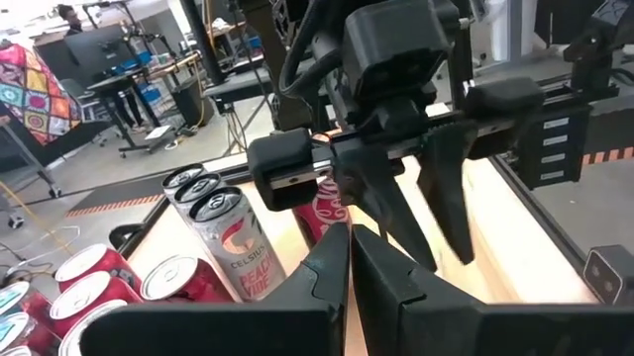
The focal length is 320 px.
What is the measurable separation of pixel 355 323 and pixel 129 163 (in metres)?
4.312

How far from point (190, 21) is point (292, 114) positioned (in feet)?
2.268

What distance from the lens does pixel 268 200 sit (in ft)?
0.687

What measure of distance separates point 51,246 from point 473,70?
3412 millimetres

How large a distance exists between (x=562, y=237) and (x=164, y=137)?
14.912 feet

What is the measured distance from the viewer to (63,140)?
480.9 cm

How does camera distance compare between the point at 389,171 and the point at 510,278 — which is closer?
the point at 389,171

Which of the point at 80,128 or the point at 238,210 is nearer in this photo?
the point at 238,210

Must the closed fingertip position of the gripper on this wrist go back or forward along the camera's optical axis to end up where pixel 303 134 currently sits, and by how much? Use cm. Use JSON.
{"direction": "forward", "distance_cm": 8.5}

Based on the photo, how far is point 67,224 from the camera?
9.753 ft

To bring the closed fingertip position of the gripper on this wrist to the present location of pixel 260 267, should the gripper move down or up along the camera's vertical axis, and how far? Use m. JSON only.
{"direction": "down", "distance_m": 0.068}

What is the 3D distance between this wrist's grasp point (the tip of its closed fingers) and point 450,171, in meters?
0.106

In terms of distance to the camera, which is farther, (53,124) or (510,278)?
(53,124)

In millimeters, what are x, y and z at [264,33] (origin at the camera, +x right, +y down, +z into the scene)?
(-95, -257, 554)

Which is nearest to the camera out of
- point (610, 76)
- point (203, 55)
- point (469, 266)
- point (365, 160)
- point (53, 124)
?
point (365, 160)

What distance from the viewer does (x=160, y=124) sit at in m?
4.541

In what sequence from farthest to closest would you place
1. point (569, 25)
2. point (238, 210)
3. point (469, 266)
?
point (569, 25)
point (469, 266)
point (238, 210)

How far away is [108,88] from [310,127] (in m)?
4.107

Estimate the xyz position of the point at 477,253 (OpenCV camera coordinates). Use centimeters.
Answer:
(20.6, 9.4, 41.5)

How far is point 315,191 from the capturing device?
9.28 inches

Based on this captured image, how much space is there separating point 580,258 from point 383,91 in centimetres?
34.4

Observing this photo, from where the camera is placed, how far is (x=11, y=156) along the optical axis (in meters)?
3.685

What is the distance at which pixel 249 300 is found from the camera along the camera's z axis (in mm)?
335

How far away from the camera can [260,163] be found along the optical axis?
18.5 cm

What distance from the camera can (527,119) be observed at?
211 mm

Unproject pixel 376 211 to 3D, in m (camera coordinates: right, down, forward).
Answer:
(0.034, 0.018, 0.191)

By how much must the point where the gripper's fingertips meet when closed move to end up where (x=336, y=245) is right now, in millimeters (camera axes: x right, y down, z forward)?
(-6, -2, -25)
